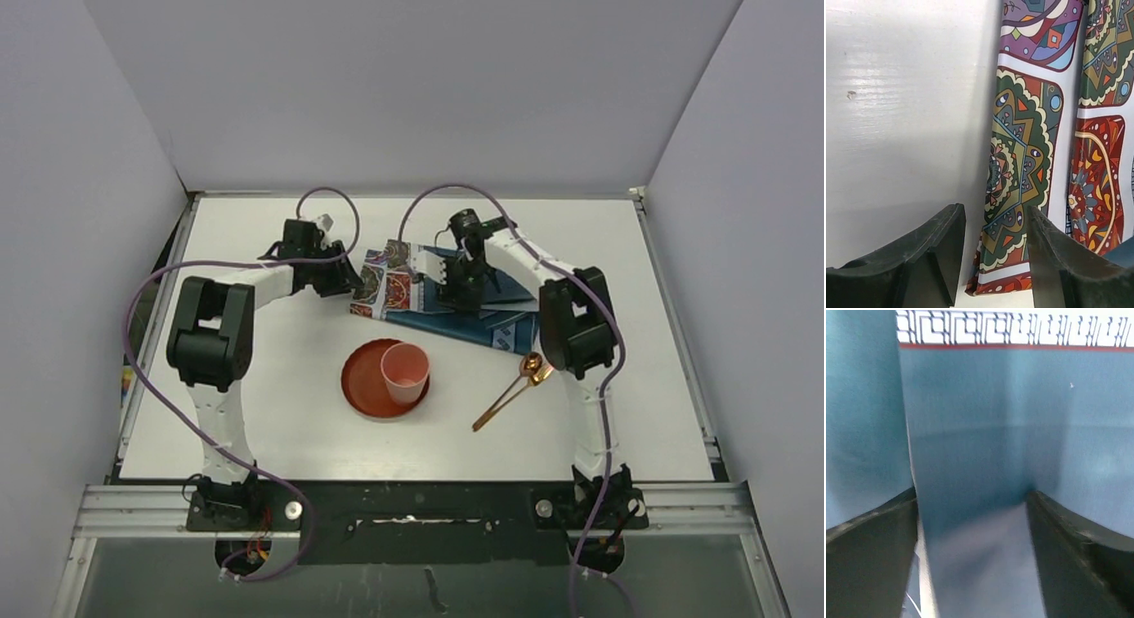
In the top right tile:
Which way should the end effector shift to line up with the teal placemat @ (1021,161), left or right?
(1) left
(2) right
2
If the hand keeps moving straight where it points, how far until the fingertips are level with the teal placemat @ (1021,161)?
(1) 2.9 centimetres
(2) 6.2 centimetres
1
